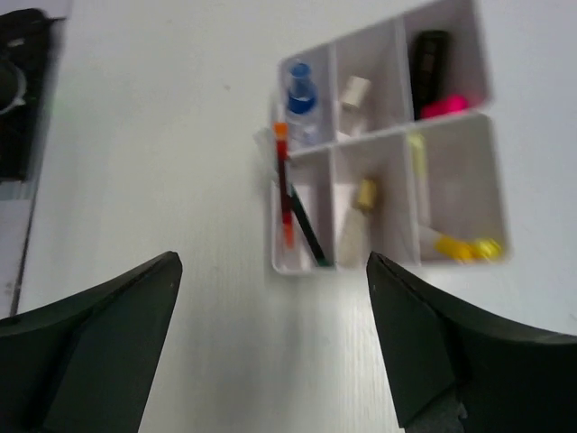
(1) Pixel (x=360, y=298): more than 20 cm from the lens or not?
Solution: Yes.
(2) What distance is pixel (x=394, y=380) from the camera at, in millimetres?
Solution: 116
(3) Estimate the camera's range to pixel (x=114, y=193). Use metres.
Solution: 0.373
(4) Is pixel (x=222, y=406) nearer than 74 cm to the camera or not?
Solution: Yes.
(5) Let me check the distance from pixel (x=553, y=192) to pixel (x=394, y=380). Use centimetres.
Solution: 31.9
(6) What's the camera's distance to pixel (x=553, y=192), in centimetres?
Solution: 33.4
